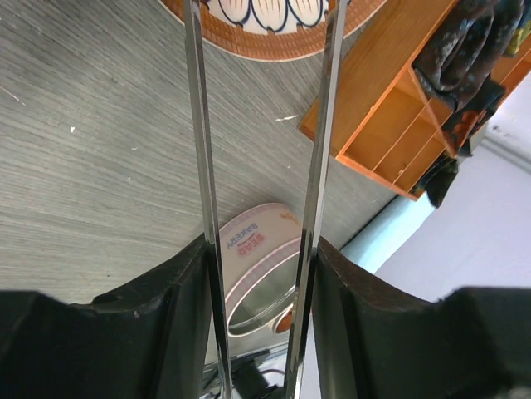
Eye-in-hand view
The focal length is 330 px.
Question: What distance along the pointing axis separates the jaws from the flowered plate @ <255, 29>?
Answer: About 0.089 m.

